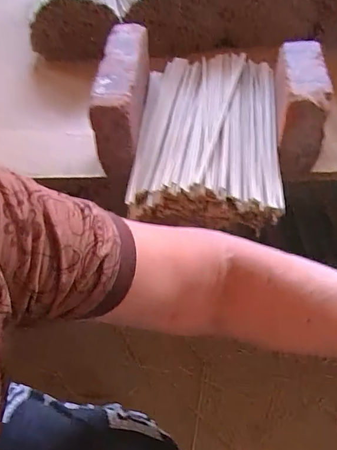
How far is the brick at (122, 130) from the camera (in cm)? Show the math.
Edge pixels: (134, 24), (101, 200)
Physical size ≈ 25.2 cm
Apparent size = sqrt((134 - 101)^2 + (200 - 24)^2) = 179 px
Focal length ≈ 410 px
Distance from the camera = focal length * physical size / apparent size = 410 * 25.2 / 179 = 57.7 cm
